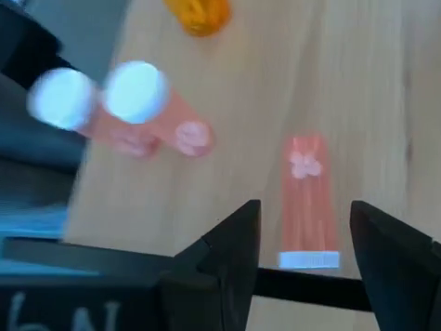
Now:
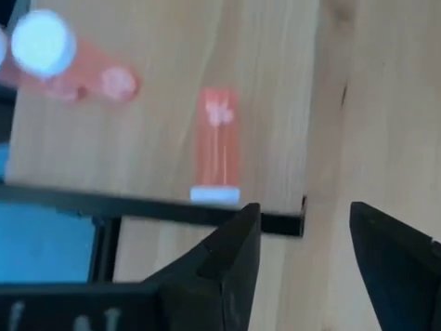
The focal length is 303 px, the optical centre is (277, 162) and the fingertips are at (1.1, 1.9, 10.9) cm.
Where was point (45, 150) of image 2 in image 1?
[107, 209]
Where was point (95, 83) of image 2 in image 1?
[171, 136]
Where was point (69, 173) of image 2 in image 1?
[128, 238]
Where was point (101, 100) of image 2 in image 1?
[172, 156]
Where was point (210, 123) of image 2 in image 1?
[296, 176]
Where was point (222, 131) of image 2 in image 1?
[310, 186]
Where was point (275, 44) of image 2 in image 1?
[362, 91]
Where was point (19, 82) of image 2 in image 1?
[92, 135]
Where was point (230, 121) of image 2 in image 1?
[319, 175]
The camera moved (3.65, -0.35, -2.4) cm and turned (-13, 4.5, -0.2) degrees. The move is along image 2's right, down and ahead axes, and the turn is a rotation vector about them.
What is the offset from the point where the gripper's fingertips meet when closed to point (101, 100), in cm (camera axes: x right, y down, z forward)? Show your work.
Same point in image 1: (172, 156)
Lens distortion: small
Without the rotation = (172, 156) rotated by (13, -4.5, 0.2) degrees = (141, 84)
Parallax in x = 141 - 101 = 40 px
Pixels from centre = 141 - 277 = -136 px
Depth = (focal length * move right - pixels from centre * move ahead) / parallax = (303 * 3.65 - (-136) * (-2.4)) / 40 = (1105.95 - 326.4) / 40 = 779.55 / 40 = 19.5 cm
Right of the camera = (x - centre x) * depth / focal length = (101 - 277) * 19.5 / 303 = -11.3 cm
Down from the camera = (y - centre y) * depth / focal length = (100 - 162) * 19.5 / 303 = -4.0 cm
Offset = (right, down, depth) - fingertips = (-11.3, -4.0, 19.5) - (1.1, 1.9, 10.9) = (-12.4, -5.9, 8.6) cm
Between the fingers? no
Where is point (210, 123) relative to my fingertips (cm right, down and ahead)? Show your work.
Same point in image 1: (296, 176)
Lens distortion: small
Without the rotation = (296, 176) rotated by (13, -4.5, 0.2) degrees = (272, 107)
Parallax in x = 272 - 210 = 62 px
Pixels from centre = 272 - 277 = -5 px
Depth = (focal length * move right - pixels from centre * move ahead) / parallax = (303 * 3.65 - (-5) * (-2.4)) / 62 = (1105.95 - 12) / 62 = 1093.95 / 62 = 17.6 cm
Right of the camera = (x - centre x) * depth / focal length = (210 - 277) * 17.6 / 303 = -3.9 cm
Down from the camera = (y - centre y) * depth / focal length = (123 - 162) * 17.6 / 303 = -2.3 cm
Offset = (right, down, depth) - fingertips = (-3.9, -2.3, 17.6) - (1.1, 1.9, 10.9) = (-5.0, -4.2, 6.7) cm
Between the fingers? no
